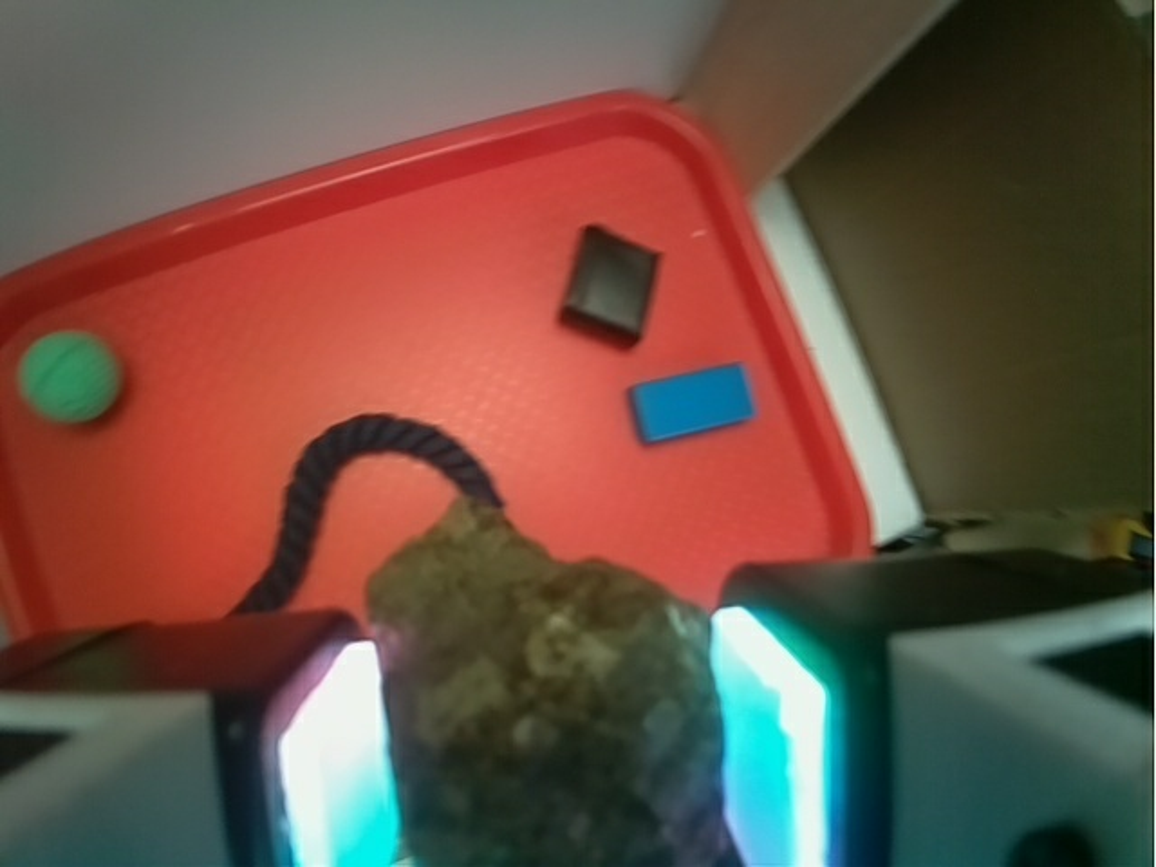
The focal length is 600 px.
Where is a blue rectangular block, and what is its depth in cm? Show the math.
Position in the image: (690, 403)
Edge pixels: (635, 416), (750, 391)
Size in pixels = √((750 - 635)² + (416 - 391)²) = 118 px
Actual size ≈ 6.1 cm
Distance = focal length × actual size / size in pixels = 600 × 6.1 / 118 = 31.0 cm
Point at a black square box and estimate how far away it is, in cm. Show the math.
Position in the image: (609, 288)
Edge pixels: (597, 328), (626, 241)
Size in pixels = √((626 - 597)² + (328 - 241)²) = 92 px
Actual size ≈ 4.5 cm
Distance = focal length × actual size / size in pixels = 600 × 4.5 / 92 = 29.3 cm
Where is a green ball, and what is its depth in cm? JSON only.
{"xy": [71, 378], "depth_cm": 24.7}
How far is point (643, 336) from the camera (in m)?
0.288
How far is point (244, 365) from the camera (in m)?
0.278
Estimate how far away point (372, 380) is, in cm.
28.5
